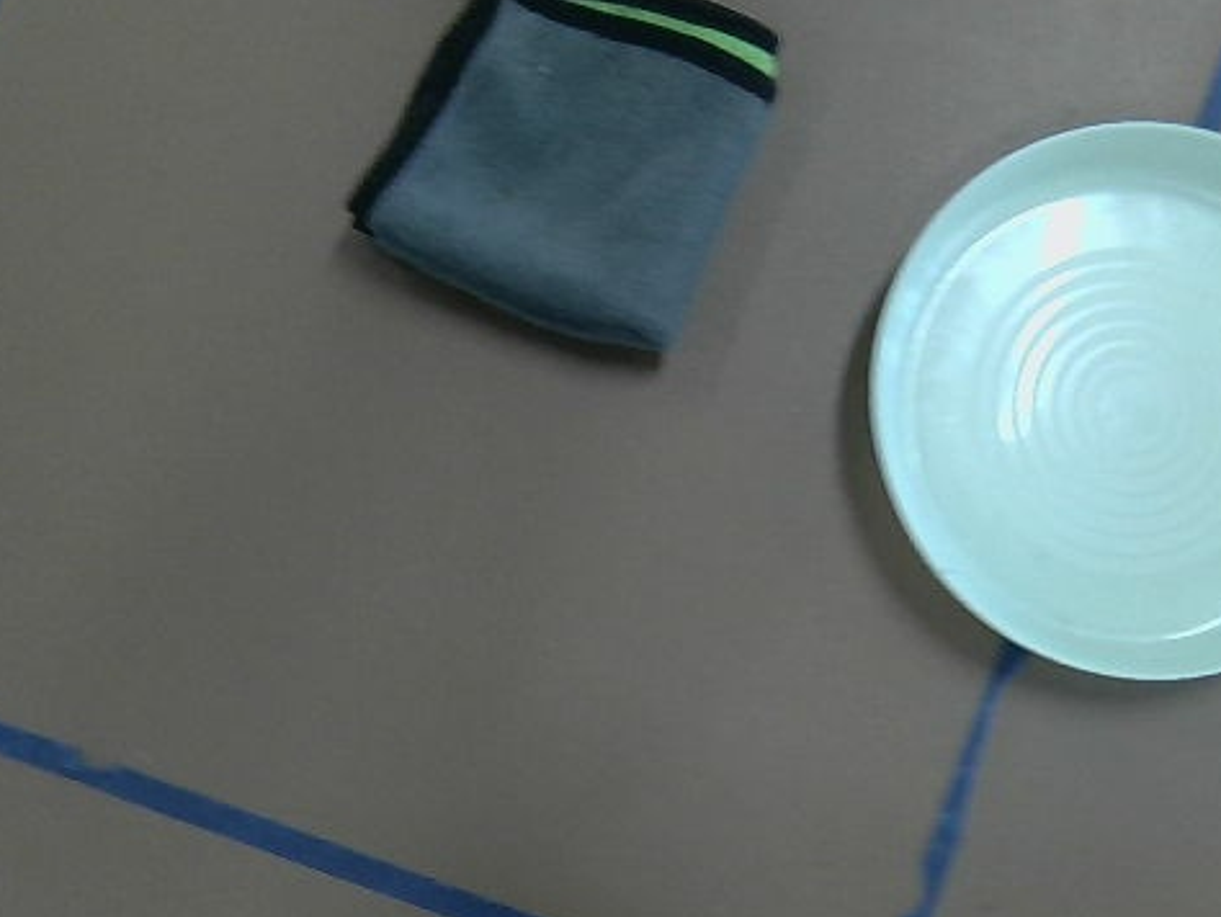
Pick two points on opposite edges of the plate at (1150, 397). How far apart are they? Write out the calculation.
True span ≈ 18.7 cm
Edge pixels: (1148, 124), (1148, 678)
Span in pixels = 678 - 124 = 554 px
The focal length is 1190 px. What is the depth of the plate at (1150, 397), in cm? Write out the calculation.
Depth = focal length · true span / span in pixels = 1190 · 18.7 / 554 = 40.2 cm
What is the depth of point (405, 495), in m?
0.387
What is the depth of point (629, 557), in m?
0.390
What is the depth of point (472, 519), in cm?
38.8
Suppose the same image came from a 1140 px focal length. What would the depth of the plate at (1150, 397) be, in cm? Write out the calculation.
Depth = focal length · true span / span in pixels = 1140 · 18.7 / 554 = 38.5 cm
